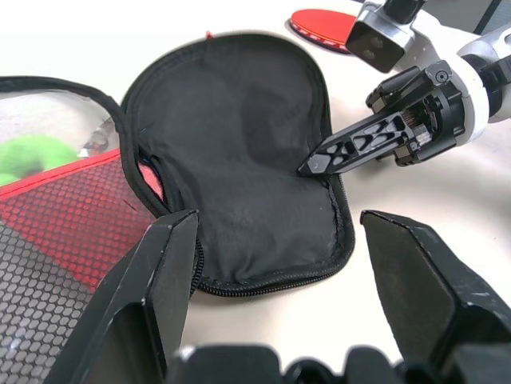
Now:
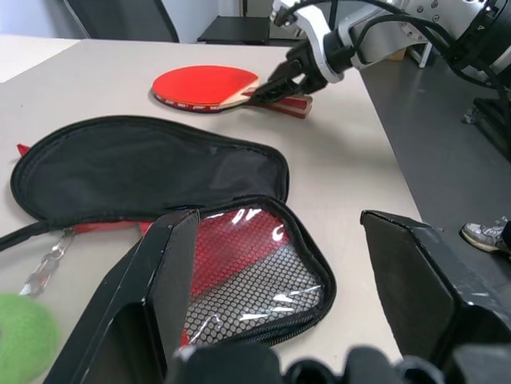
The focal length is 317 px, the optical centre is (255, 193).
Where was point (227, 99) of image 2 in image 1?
hidden
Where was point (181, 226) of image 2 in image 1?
on the gripper
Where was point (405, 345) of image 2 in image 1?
on the gripper
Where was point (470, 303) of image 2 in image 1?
on the gripper
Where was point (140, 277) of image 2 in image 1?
on the gripper
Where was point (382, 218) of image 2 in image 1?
on the gripper
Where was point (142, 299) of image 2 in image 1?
on the gripper
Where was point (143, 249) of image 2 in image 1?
on the gripper
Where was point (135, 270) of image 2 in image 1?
on the gripper
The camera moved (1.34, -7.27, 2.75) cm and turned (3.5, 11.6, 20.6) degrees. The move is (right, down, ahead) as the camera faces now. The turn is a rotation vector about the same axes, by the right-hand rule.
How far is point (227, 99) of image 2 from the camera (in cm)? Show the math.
Same point in image 1: hidden, so can't triangulate
Depth ≈ 45.4 cm
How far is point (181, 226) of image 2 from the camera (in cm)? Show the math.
Same point in image 1: it moves with the camera, so can't triangulate
Depth ≈ 8.2 cm
